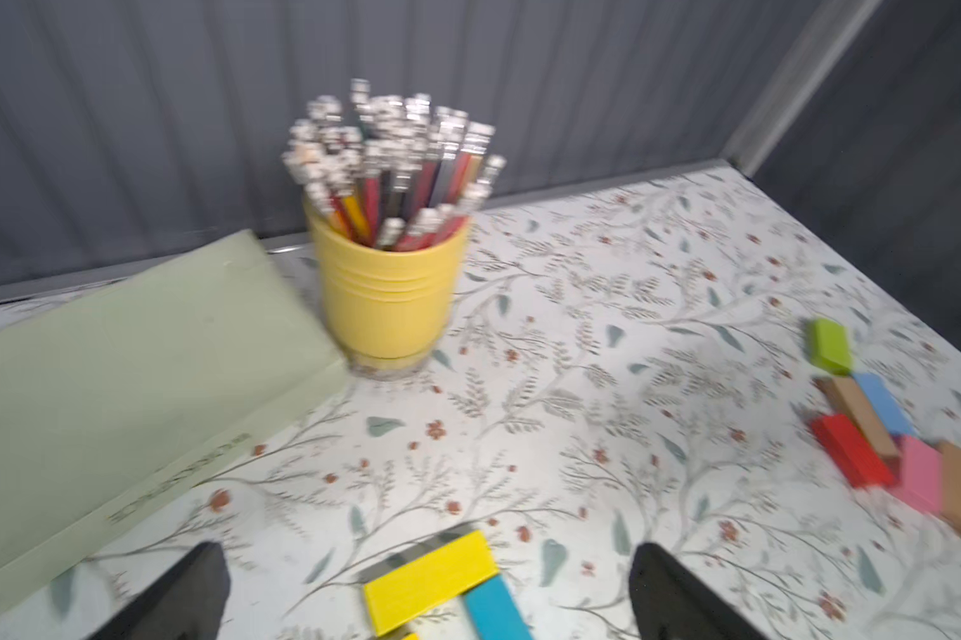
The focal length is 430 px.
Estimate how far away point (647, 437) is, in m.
0.38
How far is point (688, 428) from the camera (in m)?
0.39
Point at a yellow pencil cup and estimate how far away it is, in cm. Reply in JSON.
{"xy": [386, 292], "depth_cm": 28.6}
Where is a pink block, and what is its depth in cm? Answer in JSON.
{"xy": [918, 490], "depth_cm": 36.0}
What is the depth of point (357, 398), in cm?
37.4
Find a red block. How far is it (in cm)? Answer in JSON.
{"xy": [834, 429], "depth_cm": 38.7}
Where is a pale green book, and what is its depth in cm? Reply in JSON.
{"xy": [61, 424], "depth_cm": 29.4}
